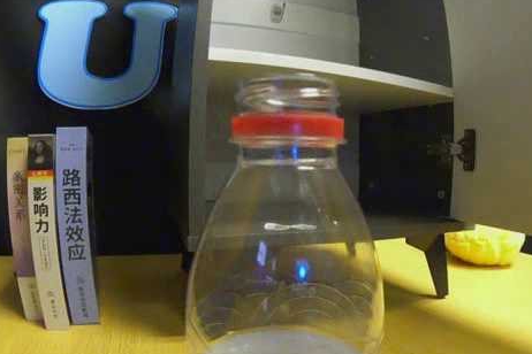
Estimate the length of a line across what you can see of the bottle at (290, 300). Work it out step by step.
Physical span ≈ 5.7 cm
Endpoints: (188, 300), (382, 300)
Span in pixels = 382 - 188 = 194 px
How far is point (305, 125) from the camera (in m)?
0.094
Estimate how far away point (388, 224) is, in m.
0.434
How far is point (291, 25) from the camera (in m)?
0.640
